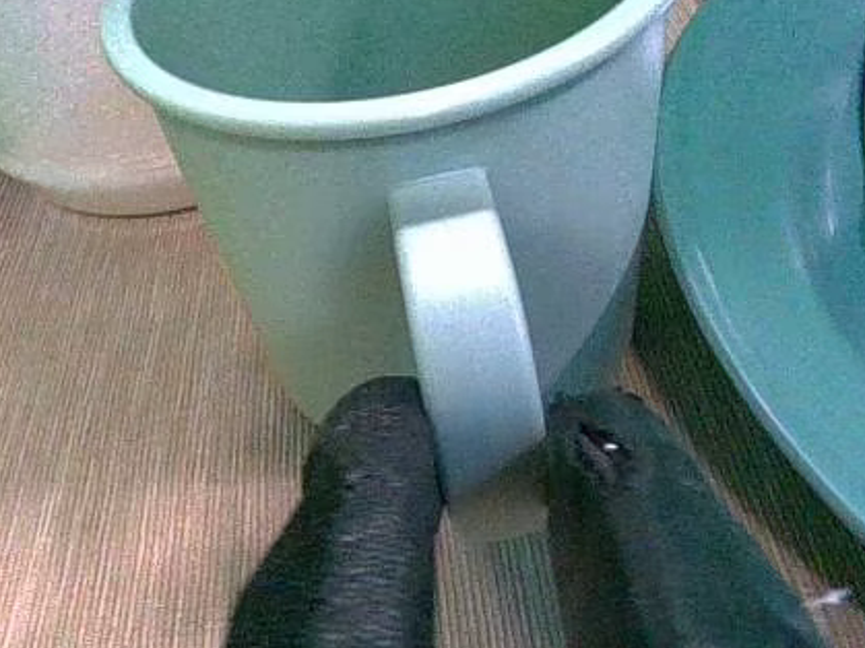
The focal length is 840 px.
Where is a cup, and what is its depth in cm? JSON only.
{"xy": [397, 56], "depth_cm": 16.3}
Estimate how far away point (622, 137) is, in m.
0.110
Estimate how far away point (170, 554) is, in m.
0.157
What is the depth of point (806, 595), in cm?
13.1
